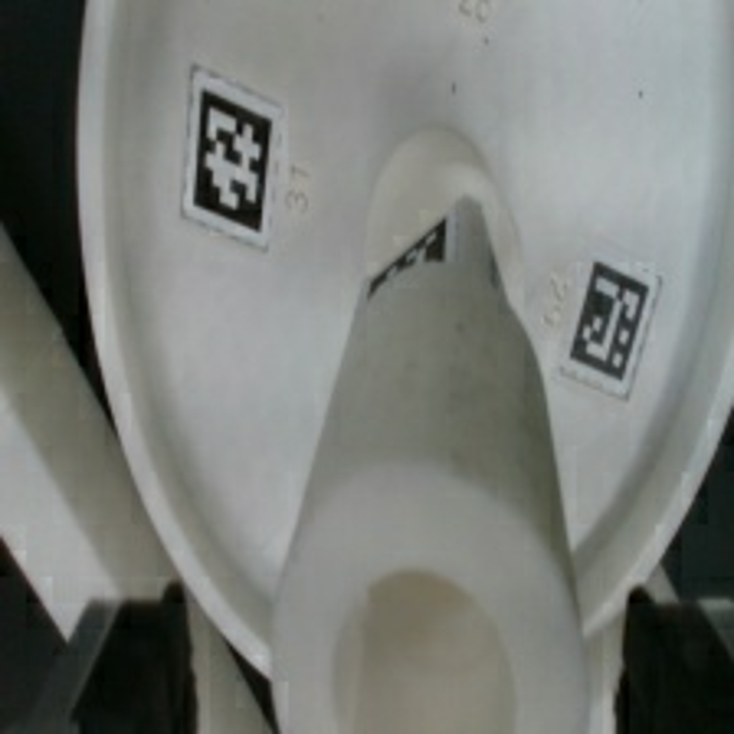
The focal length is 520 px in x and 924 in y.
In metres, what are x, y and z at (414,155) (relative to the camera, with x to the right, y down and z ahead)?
(0.012, -0.032, 0.146)

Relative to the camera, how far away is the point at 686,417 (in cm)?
17.4

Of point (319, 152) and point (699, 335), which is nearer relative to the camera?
point (319, 152)

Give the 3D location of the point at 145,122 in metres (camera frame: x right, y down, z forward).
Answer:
(-0.063, -0.037, 0.145)

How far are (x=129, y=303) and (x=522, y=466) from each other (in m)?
0.128

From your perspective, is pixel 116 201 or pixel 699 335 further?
pixel 699 335

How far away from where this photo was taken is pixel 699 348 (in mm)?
171

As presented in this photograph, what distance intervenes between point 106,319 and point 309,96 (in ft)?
0.220

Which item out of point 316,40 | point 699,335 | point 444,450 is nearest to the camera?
point 444,450

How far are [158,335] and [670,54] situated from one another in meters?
0.159

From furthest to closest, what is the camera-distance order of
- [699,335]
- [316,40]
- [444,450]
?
[699,335]
[316,40]
[444,450]

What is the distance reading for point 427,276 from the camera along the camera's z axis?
8.9 centimetres

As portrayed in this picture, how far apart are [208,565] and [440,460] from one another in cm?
13.2

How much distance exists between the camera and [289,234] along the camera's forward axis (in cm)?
15.6

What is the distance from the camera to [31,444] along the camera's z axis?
14.8 centimetres

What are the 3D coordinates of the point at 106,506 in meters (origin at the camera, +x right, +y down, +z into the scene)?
(-0.081, 0.025, 0.158)

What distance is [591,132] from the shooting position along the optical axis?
0.156m

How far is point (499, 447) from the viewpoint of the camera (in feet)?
0.212

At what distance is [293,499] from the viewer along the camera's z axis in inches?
7.01

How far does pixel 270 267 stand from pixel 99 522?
0.219ft

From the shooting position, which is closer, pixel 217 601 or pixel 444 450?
pixel 444 450

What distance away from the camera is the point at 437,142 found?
0.482 ft
